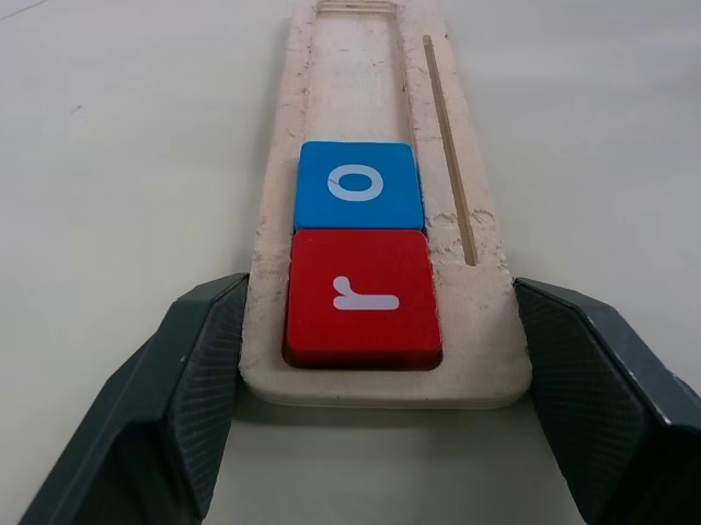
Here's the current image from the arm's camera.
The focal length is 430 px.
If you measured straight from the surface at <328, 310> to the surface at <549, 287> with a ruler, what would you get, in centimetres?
4.7 cm
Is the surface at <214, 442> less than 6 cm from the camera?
no
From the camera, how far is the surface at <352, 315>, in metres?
0.086 m
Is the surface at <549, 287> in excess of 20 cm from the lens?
no
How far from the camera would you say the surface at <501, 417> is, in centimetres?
9.2 cm
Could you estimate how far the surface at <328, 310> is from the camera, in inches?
3.4 in
